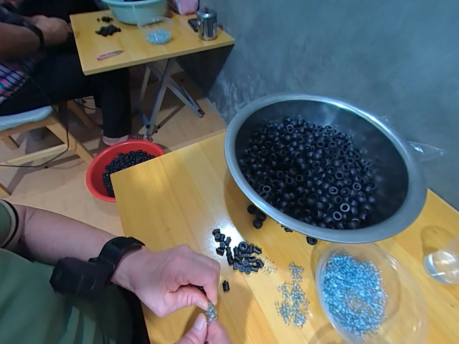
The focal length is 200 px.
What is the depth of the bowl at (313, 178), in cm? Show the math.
Endpoints: (225, 132), (424, 205)
Real span ≈ 42.4 cm
Span in pixels = sqrt((424 - 225)^2 + (205 - 132)^2) = 212 px
Distance from the camera = focal length * real span / span in pixels = 200 * 42.4 / 212 = 40.0 cm
